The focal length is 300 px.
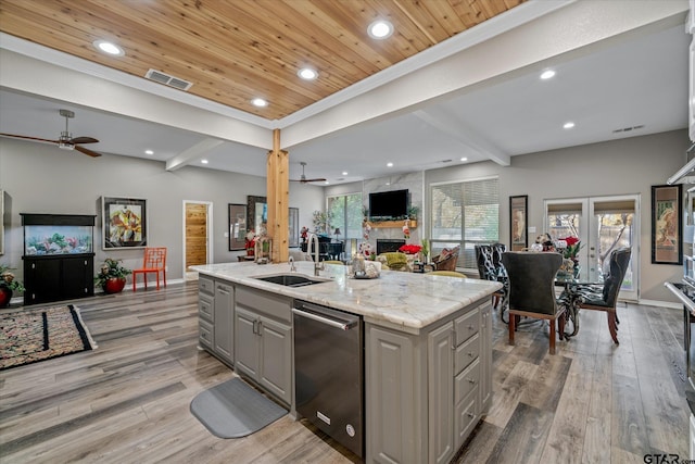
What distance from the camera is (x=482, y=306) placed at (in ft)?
6.63

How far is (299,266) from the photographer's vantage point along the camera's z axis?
343cm

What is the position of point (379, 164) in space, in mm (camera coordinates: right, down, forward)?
(819, -1721, 7562)

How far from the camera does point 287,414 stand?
218 centimetres

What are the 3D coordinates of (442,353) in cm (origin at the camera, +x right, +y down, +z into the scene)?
(50, 64, 155)

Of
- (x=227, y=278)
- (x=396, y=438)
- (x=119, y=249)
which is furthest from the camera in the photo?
(x=119, y=249)

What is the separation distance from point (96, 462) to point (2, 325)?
157 inches

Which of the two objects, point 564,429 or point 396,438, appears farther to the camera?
point 564,429

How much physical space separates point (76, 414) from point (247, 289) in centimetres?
147

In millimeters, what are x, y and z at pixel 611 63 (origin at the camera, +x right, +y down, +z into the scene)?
(2607, -1659, 2916)

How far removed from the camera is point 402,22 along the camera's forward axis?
2.13 metres

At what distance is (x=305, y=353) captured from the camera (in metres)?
1.95

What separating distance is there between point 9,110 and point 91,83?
2.52 metres

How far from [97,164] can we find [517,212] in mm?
9148

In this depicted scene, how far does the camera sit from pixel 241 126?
3.92 m

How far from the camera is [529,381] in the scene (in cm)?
262

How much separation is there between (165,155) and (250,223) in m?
2.83

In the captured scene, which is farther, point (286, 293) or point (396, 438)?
point (286, 293)

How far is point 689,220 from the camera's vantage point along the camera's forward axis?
2.07 m

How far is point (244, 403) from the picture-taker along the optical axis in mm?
2314

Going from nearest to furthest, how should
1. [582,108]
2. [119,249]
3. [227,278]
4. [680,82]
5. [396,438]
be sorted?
[396,438]
[227,278]
[680,82]
[582,108]
[119,249]

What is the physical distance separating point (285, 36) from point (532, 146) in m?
5.54

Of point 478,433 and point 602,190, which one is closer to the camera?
point 478,433
